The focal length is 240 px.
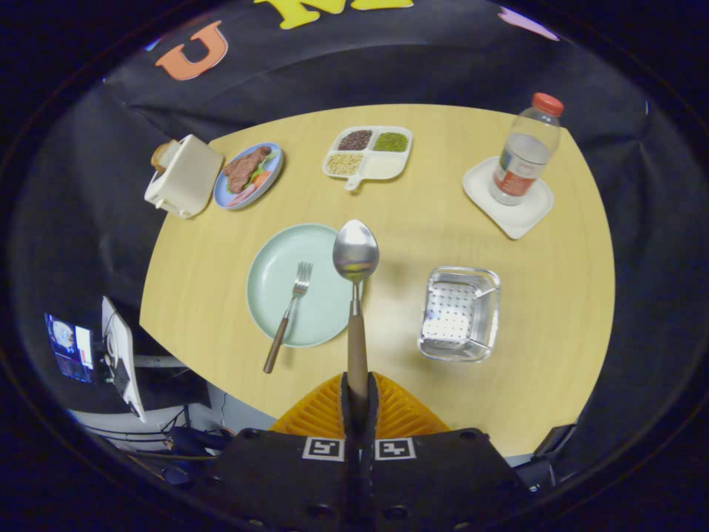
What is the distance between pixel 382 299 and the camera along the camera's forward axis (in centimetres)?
31.9

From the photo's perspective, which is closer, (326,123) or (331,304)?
(331,304)

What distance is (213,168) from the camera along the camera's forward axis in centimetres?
51.3

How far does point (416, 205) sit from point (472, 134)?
0.782 feet

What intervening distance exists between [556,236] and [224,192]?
0.688 meters

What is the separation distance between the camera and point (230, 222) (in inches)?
18.46

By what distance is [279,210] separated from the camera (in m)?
0.430

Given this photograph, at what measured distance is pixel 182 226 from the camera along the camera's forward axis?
542mm

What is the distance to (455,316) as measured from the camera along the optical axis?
0.903ft

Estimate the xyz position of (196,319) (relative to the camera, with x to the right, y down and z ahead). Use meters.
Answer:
(-0.348, 0.131, 0.425)

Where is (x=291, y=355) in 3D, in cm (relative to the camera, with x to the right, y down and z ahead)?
(-10.0, 15.7, 33.6)

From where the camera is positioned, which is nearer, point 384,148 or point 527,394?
point 527,394

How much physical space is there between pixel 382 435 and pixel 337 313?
0.260m

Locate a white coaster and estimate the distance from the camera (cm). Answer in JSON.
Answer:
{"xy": [509, 204], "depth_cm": 29.0}

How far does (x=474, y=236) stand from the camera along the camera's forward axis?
30.5cm

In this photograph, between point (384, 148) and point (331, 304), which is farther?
point (384, 148)

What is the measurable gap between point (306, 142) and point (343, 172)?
187 mm

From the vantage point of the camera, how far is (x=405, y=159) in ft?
1.200

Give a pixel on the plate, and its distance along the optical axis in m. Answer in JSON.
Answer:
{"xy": [272, 273], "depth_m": 0.381}
